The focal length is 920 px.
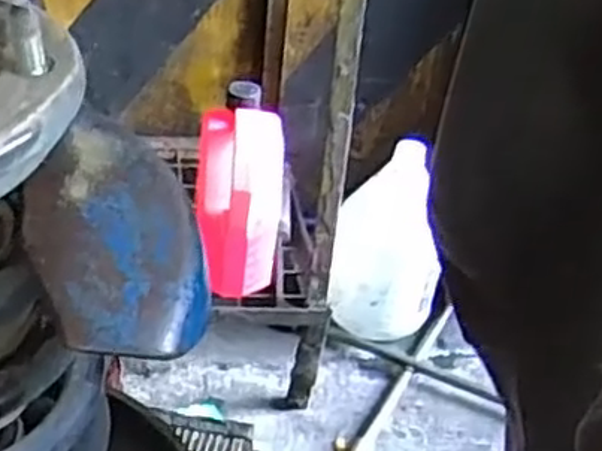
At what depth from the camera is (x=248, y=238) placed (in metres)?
1.048

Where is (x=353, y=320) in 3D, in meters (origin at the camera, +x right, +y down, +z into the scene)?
(0.070, 0.130, 1.273)

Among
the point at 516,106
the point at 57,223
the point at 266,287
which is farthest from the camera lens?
the point at 266,287

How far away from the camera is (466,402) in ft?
4.046

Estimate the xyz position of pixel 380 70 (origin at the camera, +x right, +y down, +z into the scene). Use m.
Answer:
(0.115, -0.230, 1.413)

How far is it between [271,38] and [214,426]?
0.591 meters

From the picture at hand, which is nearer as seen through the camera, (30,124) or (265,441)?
(30,124)

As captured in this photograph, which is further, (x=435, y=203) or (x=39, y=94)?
(x=435, y=203)

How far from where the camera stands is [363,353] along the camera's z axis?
129.4cm

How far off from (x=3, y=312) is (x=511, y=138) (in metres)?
0.387

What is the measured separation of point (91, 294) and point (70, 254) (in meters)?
0.020

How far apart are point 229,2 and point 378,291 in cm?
46.7

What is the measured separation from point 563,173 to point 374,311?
68.0 cm

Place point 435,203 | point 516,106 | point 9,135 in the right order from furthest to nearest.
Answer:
1. point 435,203
2. point 516,106
3. point 9,135

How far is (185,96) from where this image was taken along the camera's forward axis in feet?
4.577

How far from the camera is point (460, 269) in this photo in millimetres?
727

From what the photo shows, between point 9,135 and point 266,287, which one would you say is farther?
point 266,287

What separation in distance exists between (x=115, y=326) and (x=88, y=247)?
3.7cm

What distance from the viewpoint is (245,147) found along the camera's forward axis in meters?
1.042

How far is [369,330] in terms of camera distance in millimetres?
1277

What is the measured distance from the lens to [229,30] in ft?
4.466

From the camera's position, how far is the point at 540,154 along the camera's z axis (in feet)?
1.978

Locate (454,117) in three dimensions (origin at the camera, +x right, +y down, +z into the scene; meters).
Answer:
(0.101, -0.072, 0.640)
